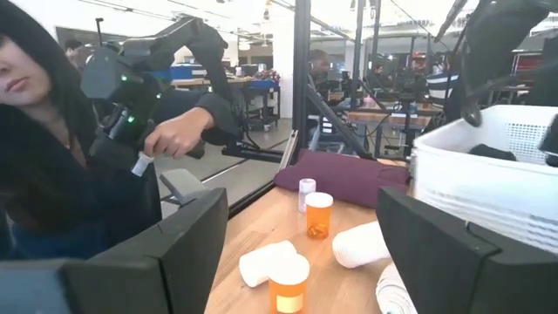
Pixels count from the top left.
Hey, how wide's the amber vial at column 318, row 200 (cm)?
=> about 3.8 centimetres
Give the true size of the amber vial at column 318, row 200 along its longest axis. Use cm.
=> about 7.6 centimetres
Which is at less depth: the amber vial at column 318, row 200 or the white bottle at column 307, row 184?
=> the amber vial
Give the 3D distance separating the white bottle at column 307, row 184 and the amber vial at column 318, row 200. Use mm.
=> about 83 millimetres
